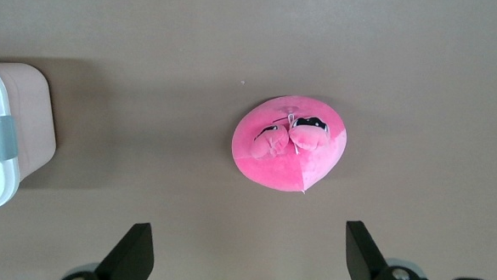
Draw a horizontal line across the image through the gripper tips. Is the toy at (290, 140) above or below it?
Above

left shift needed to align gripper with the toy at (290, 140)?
No

